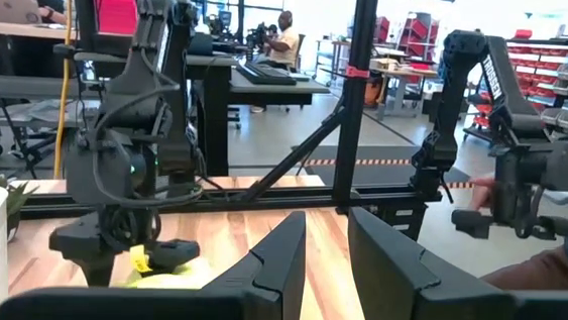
| camera range gap the spot at pixel column 235, row 138 over the spot at pixel column 23, row 57 | 5.4 ft. |
| spatial distance the spot at pixel column 414, row 185 to the spot at pixel column 235, row 138 | 9.7 ft. |
| the spot at pixel column 414, row 185/the spot at pixel column 566, row 93 closer to camera | The spot at pixel column 414, row 185. |
| 3D dist the spot at pixel column 355, row 121 to the spot at pixel column 23, row 57 | 7.2 ft. |
| the spot at pixel column 355, row 121 observed depth | 2.3 ft. |
| the spot at pixel column 88, row 248 depth value | 1.2 ft. |
